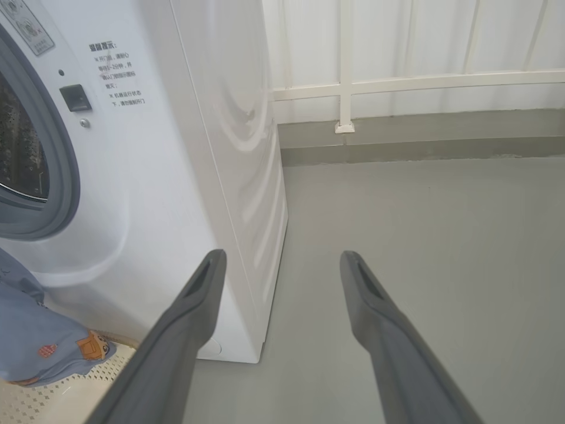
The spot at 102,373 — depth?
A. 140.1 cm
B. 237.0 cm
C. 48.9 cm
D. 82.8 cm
C
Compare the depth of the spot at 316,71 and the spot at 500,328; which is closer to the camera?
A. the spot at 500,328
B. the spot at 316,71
A
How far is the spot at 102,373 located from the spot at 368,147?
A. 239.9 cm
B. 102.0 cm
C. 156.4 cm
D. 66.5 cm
B
